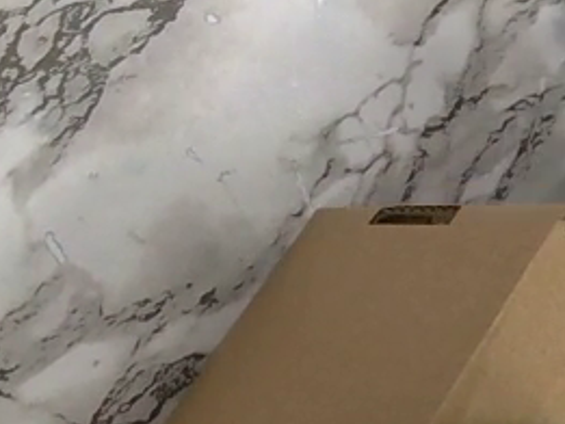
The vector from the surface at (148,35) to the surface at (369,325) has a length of 8cm.
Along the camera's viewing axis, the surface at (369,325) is 16cm out.
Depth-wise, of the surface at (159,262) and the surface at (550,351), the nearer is the surface at (550,351).
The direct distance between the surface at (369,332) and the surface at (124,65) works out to 8cm.
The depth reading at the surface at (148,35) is 21cm.
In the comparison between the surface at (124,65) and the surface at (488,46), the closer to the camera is the surface at (124,65).
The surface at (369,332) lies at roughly 16cm from the camera.
